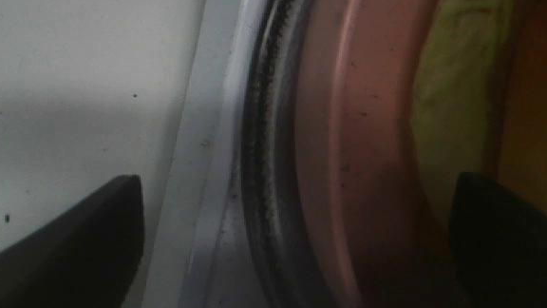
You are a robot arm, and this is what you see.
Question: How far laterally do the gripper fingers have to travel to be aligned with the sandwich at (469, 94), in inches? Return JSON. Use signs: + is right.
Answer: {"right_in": 2.2}

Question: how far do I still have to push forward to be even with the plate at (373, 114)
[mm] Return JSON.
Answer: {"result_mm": 40}

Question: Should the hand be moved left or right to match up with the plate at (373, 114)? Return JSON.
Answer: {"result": "right"}

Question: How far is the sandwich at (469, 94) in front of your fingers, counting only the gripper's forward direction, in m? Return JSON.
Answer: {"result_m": 0.041}

